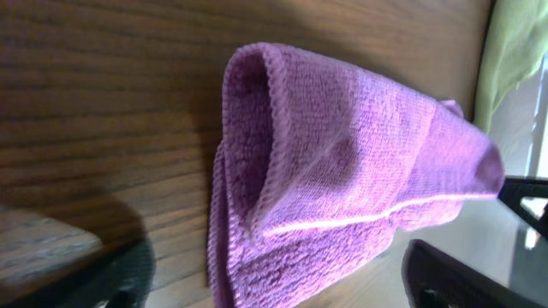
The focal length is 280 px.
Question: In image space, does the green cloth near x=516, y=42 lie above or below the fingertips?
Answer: Above.

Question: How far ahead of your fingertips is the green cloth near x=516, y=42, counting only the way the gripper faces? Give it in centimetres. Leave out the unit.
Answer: 28.5

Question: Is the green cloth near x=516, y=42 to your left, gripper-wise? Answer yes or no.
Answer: No.

